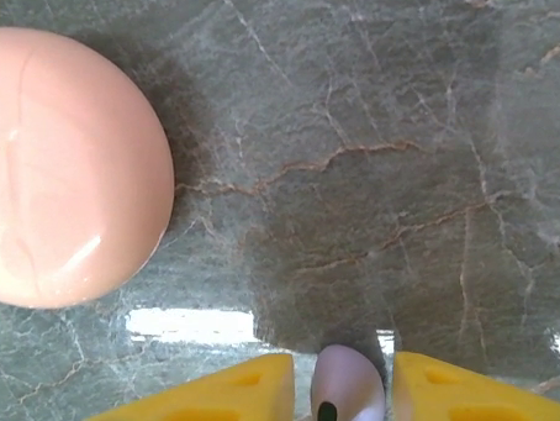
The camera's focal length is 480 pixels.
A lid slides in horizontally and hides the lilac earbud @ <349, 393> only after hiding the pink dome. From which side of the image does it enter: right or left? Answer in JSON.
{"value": "left"}
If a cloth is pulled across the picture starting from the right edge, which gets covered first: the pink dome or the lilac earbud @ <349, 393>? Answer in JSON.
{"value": "the lilac earbud"}
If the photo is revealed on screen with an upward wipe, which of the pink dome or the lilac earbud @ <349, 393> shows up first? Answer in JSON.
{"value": "the lilac earbud"}
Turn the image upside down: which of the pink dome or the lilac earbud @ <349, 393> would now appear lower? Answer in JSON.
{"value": "the pink dome"}
